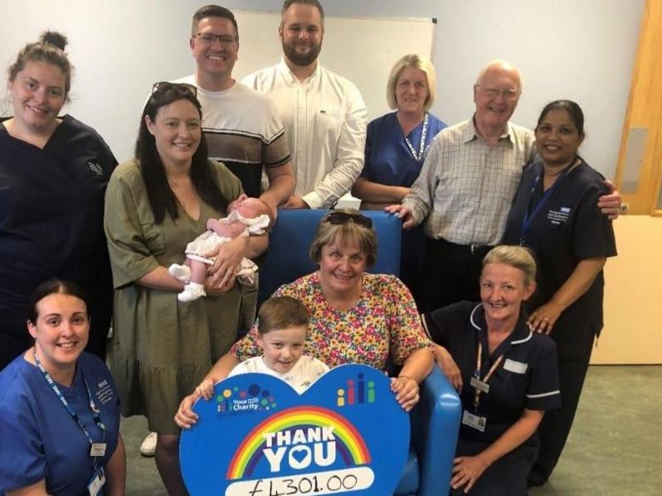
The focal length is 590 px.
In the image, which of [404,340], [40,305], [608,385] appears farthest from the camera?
[608,385]

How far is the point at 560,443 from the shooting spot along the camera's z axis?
2364mm

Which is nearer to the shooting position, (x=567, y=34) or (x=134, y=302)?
(x=134, y=302)

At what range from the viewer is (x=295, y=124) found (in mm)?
2395

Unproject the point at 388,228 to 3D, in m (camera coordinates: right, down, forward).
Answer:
(0.21, -0.07, 2.18)

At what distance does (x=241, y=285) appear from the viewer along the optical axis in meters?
1.84

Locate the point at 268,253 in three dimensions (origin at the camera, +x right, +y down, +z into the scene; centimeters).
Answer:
(-23, 2, 214)

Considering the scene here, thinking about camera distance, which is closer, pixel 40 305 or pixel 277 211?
pixel 40 305

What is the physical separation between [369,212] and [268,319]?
766 mm

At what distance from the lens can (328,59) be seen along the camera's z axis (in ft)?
11.2

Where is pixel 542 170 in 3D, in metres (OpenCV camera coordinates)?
(0.76, -0.28, 2.14)

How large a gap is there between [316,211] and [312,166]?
1.25 ft

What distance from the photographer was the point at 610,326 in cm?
354

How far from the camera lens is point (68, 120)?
1815 mm

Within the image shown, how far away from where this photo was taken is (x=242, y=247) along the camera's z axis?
1709 millimetres

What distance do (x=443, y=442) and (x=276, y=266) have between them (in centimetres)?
86

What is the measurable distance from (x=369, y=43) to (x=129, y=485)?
2.58 meters

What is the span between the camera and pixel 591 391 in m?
3.28

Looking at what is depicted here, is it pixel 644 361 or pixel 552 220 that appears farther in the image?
pixel 644 361

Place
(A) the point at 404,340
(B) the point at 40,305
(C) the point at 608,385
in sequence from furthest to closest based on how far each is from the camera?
(C) the point at 608,385 → (A) the point at 404,340 → (B) the point at 40,305

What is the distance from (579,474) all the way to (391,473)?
1.31 metres

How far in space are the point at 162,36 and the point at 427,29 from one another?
1502 mm

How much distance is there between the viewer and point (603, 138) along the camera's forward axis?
140 inches
